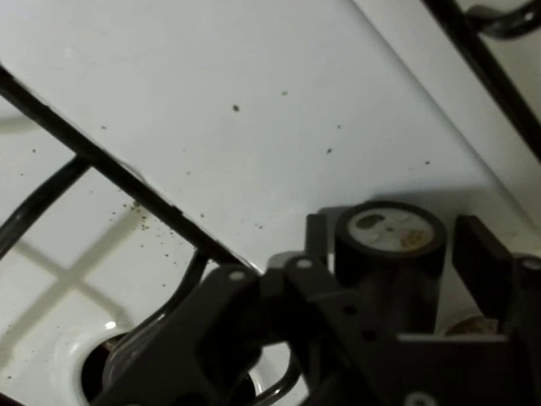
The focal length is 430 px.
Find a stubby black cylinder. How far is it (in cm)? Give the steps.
Location: (390, 234)
Endpoints: (335, 258), (441, 273)
Size in pixels = √((441 - 335)² + (273 - 258)²) = 107 px
Actual size ≈ 3.8 cm
Depth = focal length · actual size / size in pixels = 430 · 3.8 / 107 = 15.3 cm
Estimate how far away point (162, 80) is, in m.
0.147
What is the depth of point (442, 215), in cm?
17.1
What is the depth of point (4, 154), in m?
0.183
